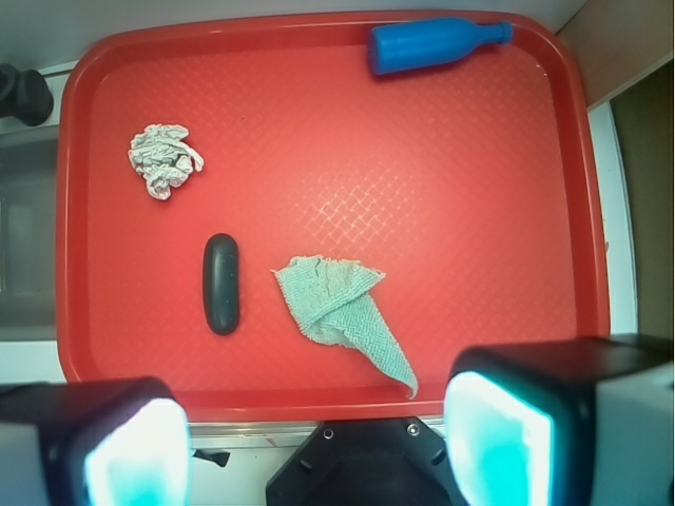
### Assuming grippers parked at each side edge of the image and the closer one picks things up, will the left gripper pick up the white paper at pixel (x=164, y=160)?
Yes.

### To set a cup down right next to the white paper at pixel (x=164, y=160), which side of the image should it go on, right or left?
Left.

